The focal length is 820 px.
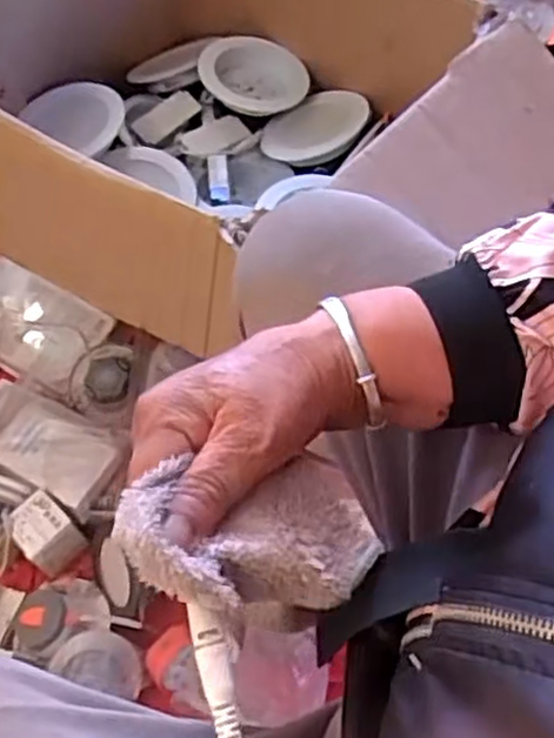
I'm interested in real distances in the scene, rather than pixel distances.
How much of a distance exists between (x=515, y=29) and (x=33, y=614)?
68.8 centimetres

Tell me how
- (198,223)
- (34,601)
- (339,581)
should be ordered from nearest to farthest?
(339,581)
(198,223)
(34,601)

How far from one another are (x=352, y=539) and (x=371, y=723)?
0.221ft

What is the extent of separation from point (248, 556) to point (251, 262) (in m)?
0.214

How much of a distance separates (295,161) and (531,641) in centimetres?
80.1

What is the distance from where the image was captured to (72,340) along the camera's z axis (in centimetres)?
97.1

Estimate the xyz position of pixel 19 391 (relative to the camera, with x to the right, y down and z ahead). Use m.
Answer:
(-0.283, 0.023, 0.909)

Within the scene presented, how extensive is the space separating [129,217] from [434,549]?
46.8 centimetres

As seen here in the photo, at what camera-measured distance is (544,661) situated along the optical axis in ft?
0.732

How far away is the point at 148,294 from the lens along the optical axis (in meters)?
0.745

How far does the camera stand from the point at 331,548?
338mm

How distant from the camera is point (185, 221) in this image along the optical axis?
2.202 feet

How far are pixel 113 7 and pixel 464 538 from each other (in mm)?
989

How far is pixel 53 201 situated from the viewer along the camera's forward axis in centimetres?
74.4

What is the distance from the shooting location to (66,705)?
0.390 meters

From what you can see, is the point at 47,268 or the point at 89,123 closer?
the point at 47,268

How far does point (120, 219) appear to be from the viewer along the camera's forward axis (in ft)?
2.334

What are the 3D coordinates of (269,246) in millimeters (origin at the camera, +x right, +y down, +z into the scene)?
(-4, -73, 478)

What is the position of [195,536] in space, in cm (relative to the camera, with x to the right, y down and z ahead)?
(-3.0, 6.1, 30.9)

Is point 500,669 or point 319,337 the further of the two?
point 319,337

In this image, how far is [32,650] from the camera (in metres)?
0.790

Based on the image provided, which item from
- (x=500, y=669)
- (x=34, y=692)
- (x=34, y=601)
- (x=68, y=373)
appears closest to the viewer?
(x=500, y=669)

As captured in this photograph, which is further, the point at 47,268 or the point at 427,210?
the point at 47,268
